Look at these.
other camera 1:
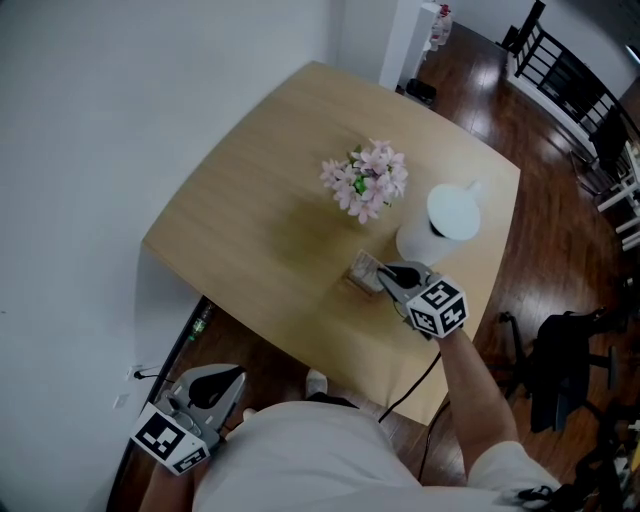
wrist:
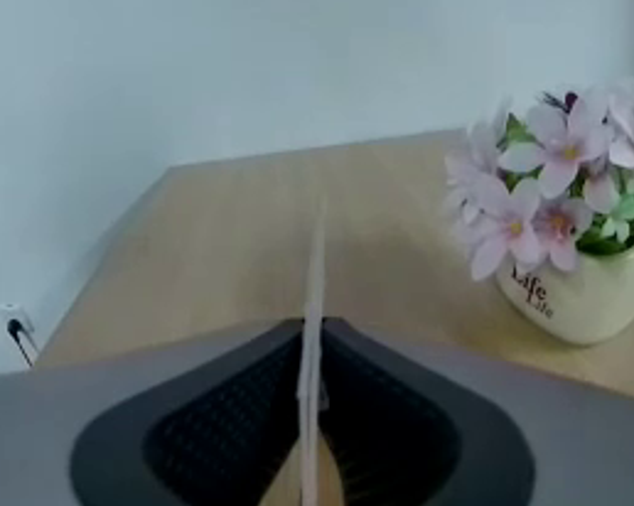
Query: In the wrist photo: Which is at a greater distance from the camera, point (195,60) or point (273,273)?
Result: point (195,60)
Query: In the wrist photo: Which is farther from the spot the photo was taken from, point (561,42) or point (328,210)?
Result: point (561,42)
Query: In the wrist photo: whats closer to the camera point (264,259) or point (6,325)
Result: point (264,259)
